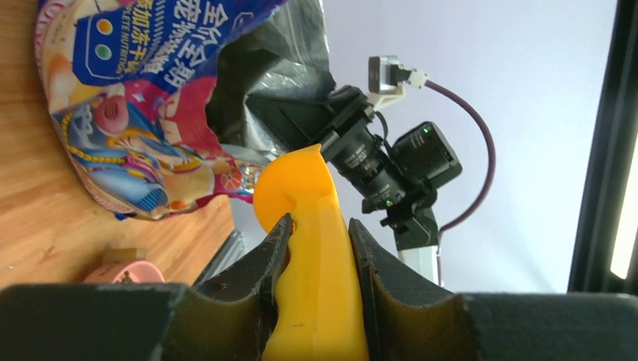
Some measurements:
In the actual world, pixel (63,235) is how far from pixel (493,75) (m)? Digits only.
0.869
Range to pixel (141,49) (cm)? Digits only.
26.7
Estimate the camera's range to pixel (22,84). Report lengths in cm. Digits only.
31.6
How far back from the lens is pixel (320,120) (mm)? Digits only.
359
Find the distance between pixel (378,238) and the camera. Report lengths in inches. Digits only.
36.1
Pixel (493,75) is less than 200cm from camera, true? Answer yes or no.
yes
